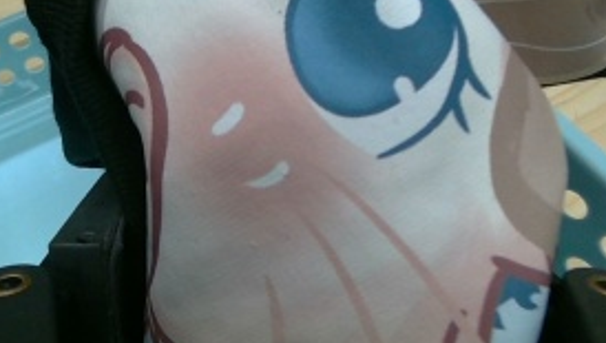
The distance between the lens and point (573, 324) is 2.7 inches.
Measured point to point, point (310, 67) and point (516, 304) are 1.6 inches apart.
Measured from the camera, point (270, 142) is 2.1 inches away.
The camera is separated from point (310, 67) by 2.2 inches.
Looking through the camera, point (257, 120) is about 2.1 inches away.
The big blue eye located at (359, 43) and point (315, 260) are 1.0 inches apart.
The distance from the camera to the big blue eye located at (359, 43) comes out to 2.2 inches.
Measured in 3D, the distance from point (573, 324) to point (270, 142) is 1.9 inches.
